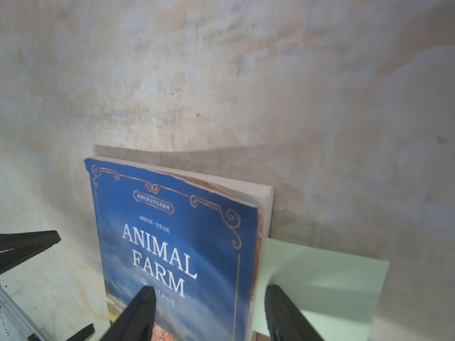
- my fingertips and the green sticky note at (326, 273), less than 4 cm apart? (Y/N)
(Use null if it's out of view.)
= N
